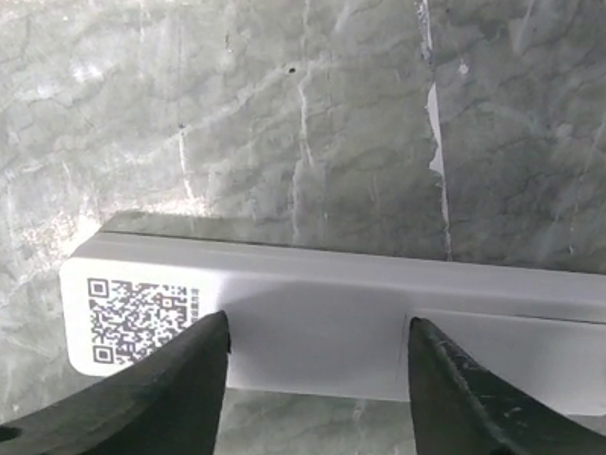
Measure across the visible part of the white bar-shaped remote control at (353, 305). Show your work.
Actual size: about 3.8 cm
Edge pixels: (345, 396), (358, 254)
Size in pixels = sqrt((358 - 345)^2 + (396 - 254)^2) = 143 px
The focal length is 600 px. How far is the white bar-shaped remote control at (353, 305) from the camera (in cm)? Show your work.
Distance from the camera = focal length * actual size / size in pixels = 600 * 3.8 / 143 = 15.9 cm
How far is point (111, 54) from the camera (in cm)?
14.7
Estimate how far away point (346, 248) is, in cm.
16.7
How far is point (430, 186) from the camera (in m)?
0.161
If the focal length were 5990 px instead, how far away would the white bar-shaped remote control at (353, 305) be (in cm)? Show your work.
Distance from the camera = focal length * actual size / size in pixels = 5990 * 3.8 / 143 = 159.2 cm
